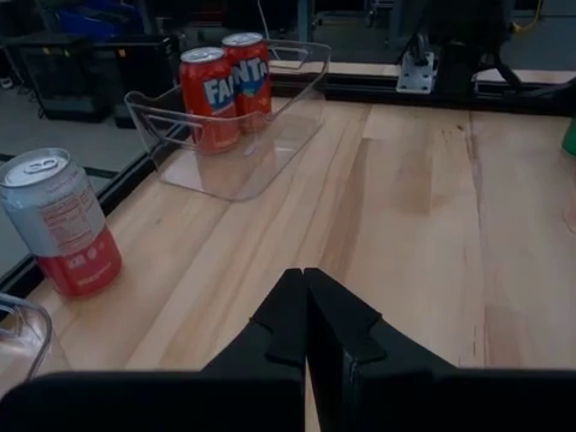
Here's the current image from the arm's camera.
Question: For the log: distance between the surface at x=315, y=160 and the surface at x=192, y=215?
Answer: Approximately 17.6 cm

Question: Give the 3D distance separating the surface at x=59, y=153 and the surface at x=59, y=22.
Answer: Approximately 333.9 cm

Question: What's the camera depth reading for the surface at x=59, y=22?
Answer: Approximately 286.2 cm

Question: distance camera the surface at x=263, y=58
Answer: Approximately 51.5 cm

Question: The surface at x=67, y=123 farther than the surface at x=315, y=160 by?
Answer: Approximately 208.9 cm

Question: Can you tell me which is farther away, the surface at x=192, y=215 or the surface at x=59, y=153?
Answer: The surface at x=192, y=215

